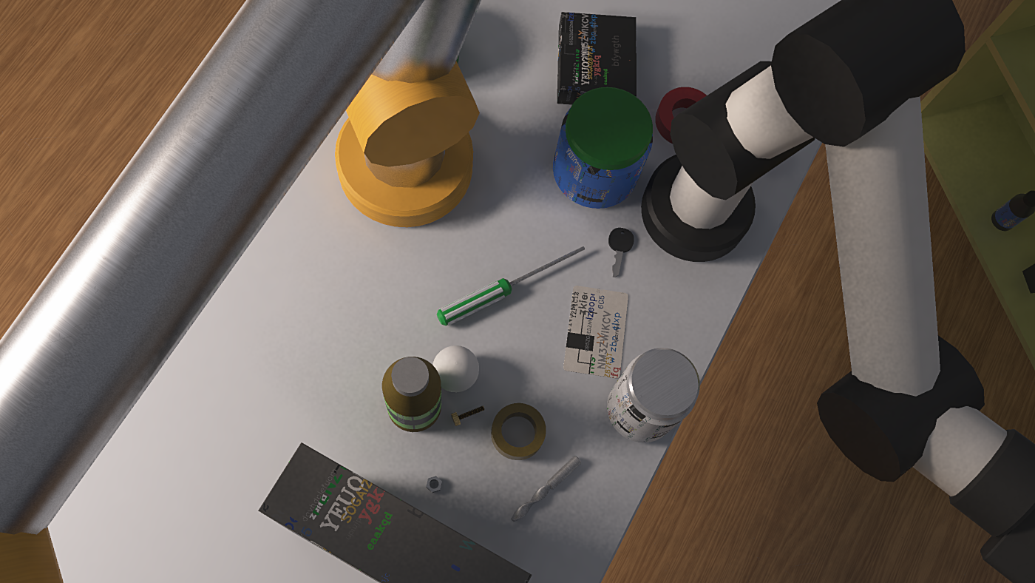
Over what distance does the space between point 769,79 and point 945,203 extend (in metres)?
1.52

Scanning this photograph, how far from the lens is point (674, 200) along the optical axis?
3.109ft

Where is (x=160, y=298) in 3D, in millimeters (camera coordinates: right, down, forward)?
(-191, 4, 530)

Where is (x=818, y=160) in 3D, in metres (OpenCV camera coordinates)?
(0.633, -0.274, 2.080)

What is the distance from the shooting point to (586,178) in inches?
36.53

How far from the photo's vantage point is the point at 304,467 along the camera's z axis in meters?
0.73

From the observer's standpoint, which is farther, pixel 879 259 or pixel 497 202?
pixel 497 202

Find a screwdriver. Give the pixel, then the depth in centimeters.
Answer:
(487,295), 93.4 centimeters

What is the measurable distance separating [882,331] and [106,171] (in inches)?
65.94

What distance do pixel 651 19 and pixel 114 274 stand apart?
2.333 feet

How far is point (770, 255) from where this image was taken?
2003 millimetres

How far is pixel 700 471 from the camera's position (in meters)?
1.85

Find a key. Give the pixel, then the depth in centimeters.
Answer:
(619, 245), 97.5 centimeters

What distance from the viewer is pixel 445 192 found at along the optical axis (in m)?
0.95

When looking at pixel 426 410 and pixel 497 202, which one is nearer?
pixel 426 410

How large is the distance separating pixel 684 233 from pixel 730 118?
0.19 meters

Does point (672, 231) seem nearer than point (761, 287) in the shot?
Yes

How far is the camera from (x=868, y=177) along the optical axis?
2.159 feet

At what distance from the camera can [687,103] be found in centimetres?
102.6
